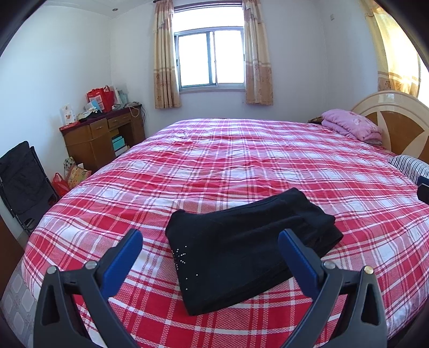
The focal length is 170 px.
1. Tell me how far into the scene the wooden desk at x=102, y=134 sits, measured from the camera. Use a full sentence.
In this image, the depth of the wooden desk at x=102, y=134 is roughly 5 feet.
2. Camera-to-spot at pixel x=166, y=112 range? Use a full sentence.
Relative to the camera, the spot at pixel x=166, y=112 sits at a depth of 7 feet.
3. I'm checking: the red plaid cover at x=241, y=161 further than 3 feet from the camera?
no
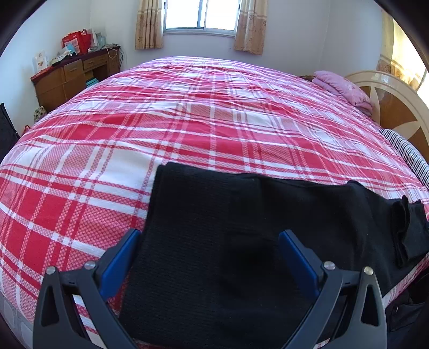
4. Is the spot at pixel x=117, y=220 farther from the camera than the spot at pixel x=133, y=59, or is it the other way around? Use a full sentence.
Ranking the spot at pixel x=117, y=220 and the spot at pixel x=133, y=59 by depth, the farther comes out as the spot at pixel x=133, y=59.
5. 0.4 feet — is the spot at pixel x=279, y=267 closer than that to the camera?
yes
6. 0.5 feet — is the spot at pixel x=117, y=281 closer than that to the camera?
yes
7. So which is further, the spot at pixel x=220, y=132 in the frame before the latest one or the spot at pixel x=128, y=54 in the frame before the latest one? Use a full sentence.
Of the spot at pixel x=220, y=132 in the frame before the latest one and the spot at pixel x=128, y=54 in the frame before the latest one, the one with the larger depth is the spot at pixel x=128, y=54 in the frame before the latest one.
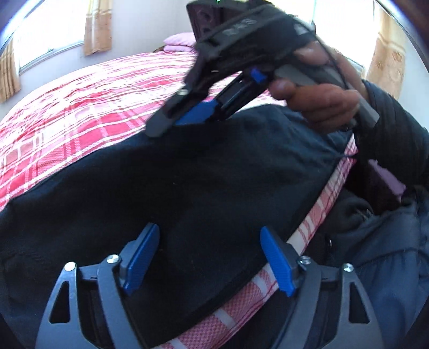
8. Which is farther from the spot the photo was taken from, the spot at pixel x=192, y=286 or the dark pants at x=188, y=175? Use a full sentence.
Comparing the spot at pixel x=192, y=286 with the dark pants at x=188, y=175, the object at greater depth is the dark pants at x=188, y=175.
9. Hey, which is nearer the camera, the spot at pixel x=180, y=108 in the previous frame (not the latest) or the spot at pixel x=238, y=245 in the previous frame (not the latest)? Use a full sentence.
In the comparison between the spot at pixel x=180, y=108 in the previous frame (not the latest) and the spot at pixel x=238, y=245 in the previous frame (not the latest), the closer to the camera is the spot at pixel x=238, y=245 in the previous frame (not the latest).
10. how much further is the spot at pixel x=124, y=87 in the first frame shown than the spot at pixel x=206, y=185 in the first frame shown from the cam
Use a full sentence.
Measured from the camera, the spot at pixel x=124, y=87 in the first frame shown sits behind the spot at pixel x=206, y=185 in the first frame shown by 5 feet.
